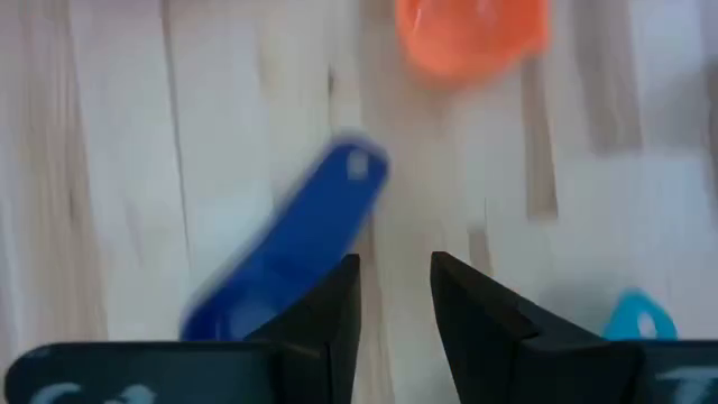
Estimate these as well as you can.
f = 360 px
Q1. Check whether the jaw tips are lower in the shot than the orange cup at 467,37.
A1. Yes

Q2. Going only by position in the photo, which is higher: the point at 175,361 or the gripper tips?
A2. The gripper tips

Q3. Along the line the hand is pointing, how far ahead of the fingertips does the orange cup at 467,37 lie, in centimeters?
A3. 6.9 cm

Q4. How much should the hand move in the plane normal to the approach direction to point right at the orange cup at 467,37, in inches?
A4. Right: 1.3 in; up: 2.7 in

